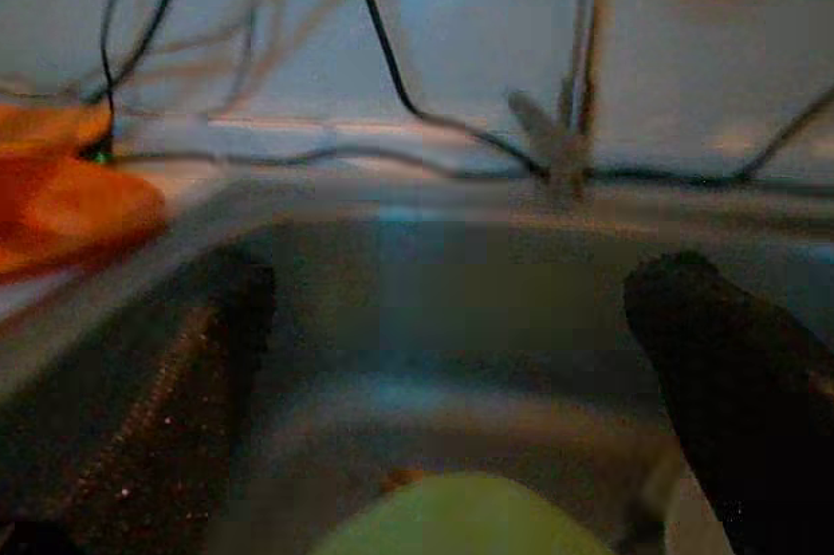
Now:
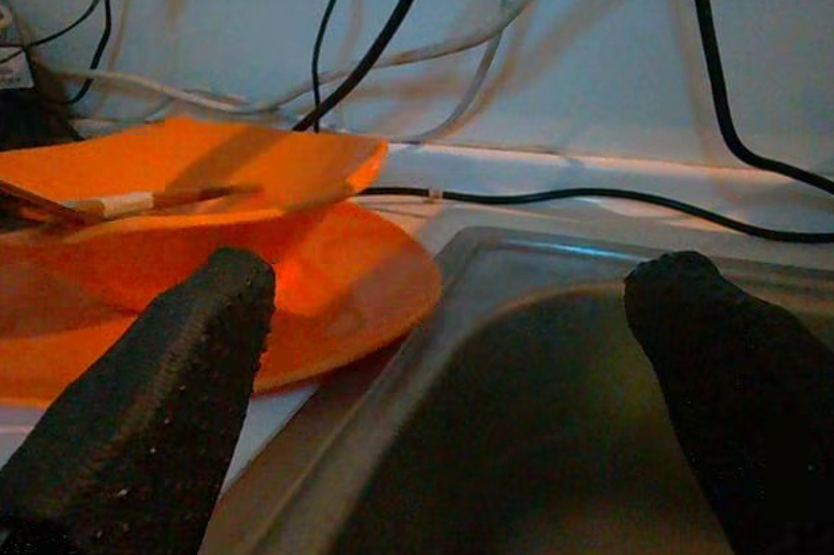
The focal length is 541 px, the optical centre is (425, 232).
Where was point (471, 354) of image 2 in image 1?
[222, 258]
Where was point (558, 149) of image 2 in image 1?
[321, 120]
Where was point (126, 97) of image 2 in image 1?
out of view
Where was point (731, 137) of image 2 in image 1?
[408, 102]
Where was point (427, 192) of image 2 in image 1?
[213, 156]
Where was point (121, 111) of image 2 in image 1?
out of view
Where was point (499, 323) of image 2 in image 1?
[248, 239]
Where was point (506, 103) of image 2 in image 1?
[273, 84]
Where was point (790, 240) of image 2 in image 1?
[476, 178]
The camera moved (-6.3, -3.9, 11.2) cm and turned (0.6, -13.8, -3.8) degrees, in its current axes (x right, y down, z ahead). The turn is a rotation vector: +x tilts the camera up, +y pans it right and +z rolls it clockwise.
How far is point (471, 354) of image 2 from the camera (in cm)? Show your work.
Same point in image 1: (222, 258)
Lens distortion: small
With the camera's turn undone = (222, 258) rotated by (-0.6, 13.8, 3.8) degrees = (359, 253)
Shift in x = 359 - 471 = -112 px
Pixels from centre = 359 - 425 = -66 px
Depth = (focal length × move right - pixels from centre × move ahead) / shift = (541 × (-6.3) - (-66) × 11.2) / (-112) = (-3408.3 - (-739.2)) / (-112) = -2669.1 / (-112) = 23.8 cm
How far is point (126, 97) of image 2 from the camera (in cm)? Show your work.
Same point in image 1: out of view, so can't triangulate
Estimated depth ≈ 47.1 cm
